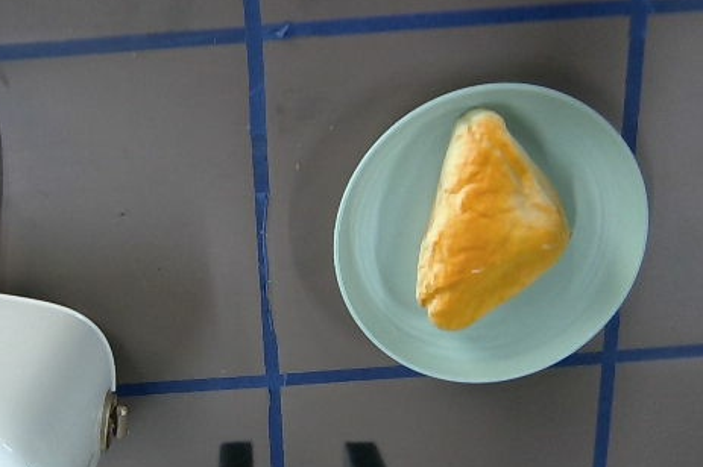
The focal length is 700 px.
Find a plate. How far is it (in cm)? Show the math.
Location: (562, 311)
Opposite edges: (377, 346), (603, 120)
Size in pixels = sqrt((603 - 377)^2 + (346 - 120)^2) = 320 px
Physical size: about 19.8 cm
Depth = focal length * physical size / size in pixels = 700 * 19.8 / 320 = 43.3 cm
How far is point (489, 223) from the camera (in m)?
0.417
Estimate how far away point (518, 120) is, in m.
0.434
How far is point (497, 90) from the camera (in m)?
0.421
